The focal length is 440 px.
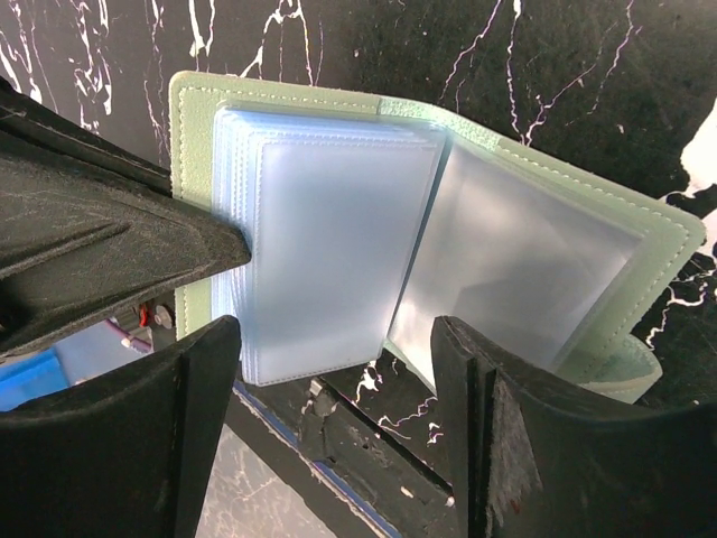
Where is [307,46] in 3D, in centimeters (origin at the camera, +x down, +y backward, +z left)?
(-8.8, -17.0, 2.0)

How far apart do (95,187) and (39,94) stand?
31.0 cm

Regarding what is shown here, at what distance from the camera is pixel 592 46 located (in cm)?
11.5

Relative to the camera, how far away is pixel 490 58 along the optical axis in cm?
13.1

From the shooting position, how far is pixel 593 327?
0.132m

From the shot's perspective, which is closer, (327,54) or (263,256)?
(263,256)

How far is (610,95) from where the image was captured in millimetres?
116

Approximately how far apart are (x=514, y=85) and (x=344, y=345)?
0.109 metres

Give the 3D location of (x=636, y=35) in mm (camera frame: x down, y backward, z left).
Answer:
(-59, -108, -69)

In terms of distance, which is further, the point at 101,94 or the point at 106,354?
the point at 106,354

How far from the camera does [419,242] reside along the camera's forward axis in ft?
0.530

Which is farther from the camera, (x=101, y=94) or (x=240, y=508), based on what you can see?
(x=240, y=508)

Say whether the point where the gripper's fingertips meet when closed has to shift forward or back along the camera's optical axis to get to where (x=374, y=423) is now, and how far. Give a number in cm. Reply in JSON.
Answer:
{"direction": "forward", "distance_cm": 8.7}

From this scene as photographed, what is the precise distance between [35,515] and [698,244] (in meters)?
0.150

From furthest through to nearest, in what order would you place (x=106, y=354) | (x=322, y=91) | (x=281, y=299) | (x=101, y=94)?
(x=106, y=354) → (x=101, y=94) → (x=281, y=299) → (x=322, y=91)

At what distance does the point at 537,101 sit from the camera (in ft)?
0.418

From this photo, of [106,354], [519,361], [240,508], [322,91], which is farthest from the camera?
[106,354]

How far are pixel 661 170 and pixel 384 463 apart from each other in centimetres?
19.6

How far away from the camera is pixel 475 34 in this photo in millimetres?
131

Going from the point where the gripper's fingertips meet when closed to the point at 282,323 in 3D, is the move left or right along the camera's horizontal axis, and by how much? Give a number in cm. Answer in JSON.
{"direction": "left", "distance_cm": 1.9}

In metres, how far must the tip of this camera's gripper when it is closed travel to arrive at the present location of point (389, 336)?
0.045

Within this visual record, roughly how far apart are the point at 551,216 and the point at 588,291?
25 millimetres

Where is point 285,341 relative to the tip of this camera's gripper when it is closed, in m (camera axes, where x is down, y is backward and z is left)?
(0.008, -0.010, 0.019)

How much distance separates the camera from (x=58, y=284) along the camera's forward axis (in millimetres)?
128

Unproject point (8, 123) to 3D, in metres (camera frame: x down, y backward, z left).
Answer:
(-0.040, -0.116, 0.093)

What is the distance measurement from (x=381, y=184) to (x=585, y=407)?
0.290ft

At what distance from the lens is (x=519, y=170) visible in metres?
0.132
